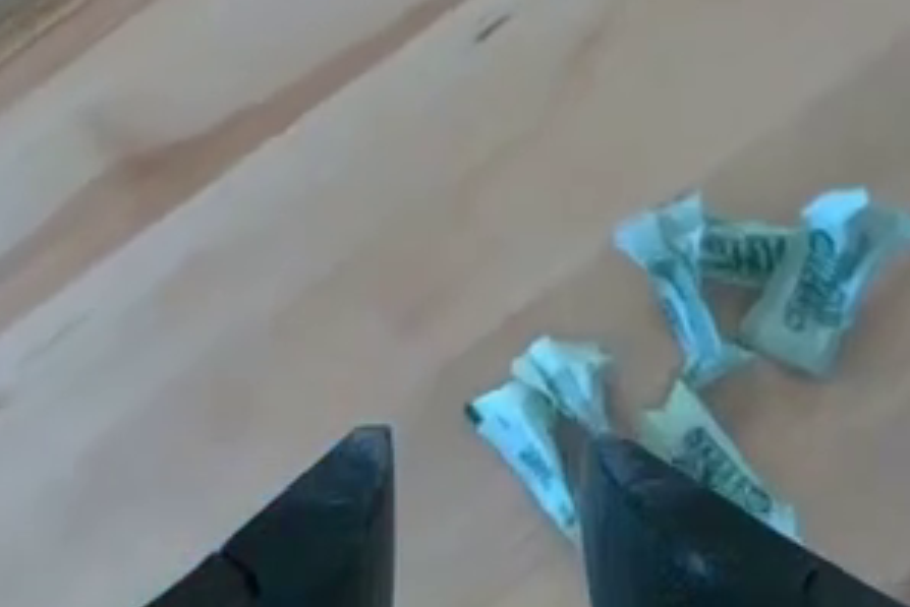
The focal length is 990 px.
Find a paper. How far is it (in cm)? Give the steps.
Position in the image: (862, 233)
Edges: (788, 363), (875, 205)
Apparent size = √((875 - 788)² + (363 - 205)²) = 180 px
Physical size ≈ 5.4 cm
Depth = focal length · physical size / apparent size = 990 · 5.4 / 180 = 29.7 cm
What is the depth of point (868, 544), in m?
0.301
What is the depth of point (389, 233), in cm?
30.8
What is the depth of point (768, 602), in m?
0.071
